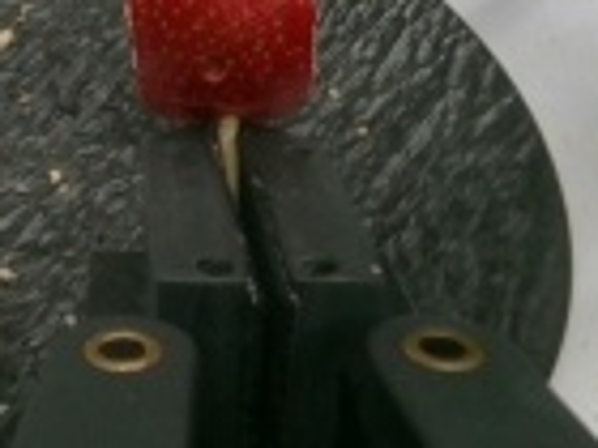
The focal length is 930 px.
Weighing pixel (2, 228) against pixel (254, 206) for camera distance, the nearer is pixel (254, 206).
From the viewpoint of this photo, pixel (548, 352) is 203 millimeters away.
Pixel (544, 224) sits 227 millimeters from the camera.
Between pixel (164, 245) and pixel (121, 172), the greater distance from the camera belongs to pixel (121, 172).
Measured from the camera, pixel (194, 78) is 92 millimeters away.
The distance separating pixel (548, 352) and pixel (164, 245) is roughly 138 millimeters.
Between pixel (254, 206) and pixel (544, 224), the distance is 148 millimeters.
